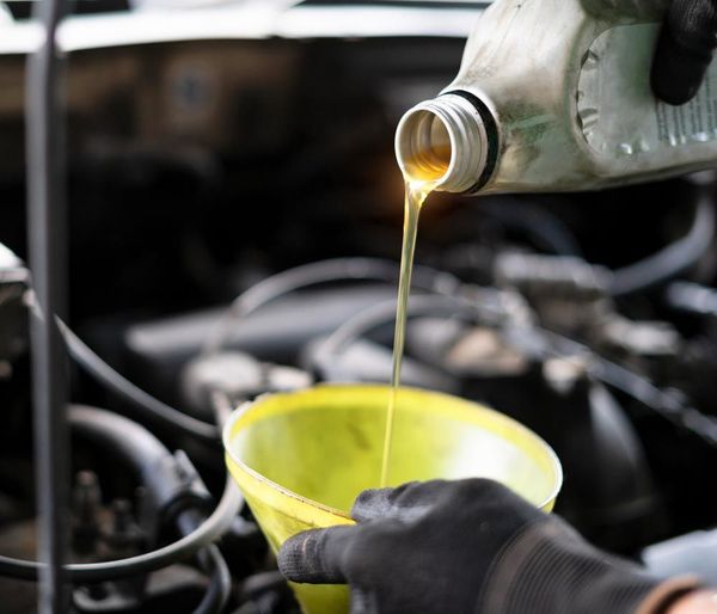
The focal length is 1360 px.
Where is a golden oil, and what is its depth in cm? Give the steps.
Position in the image: (416, 195)
Opposite edges: (380, 485), (437, 120)
Apparent span = √((437 − 380)² + (485 − 120)²) = 369 px
True span ≈ 16.4 cm
Distance from the camera = focal length × true span ÷ apparent span = 1360 × 16.4 ÷ 369 = 60.4 cm
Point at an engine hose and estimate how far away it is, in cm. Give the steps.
Position in the image: (134, 391)
Opposite edges: (55, 319), (218, 442)
Apparent span = √((218 − 55)² + (442 − 319)²) = 204 px
True span ≈ 10.6 cm
Distance from the camera = focal length × true span ÷ apparent span = 1360 × 10.6 ÷ 204 = 70.7 cm
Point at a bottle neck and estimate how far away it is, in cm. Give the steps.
Position in the image: (443, 143)
Opposite edges: (430, 100), (458, 191)
Apparent span = √((458 − 430)² + (191 − 100)²) = 95 px
True span ≈ 4.0 cm
Distance from the camera = focal length × true span ÷ apparent span = 1360 × 4.0 ÷ 95 = 57.3 cm
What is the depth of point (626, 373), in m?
0.97
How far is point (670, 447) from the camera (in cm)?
94.8
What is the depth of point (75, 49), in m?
0.96
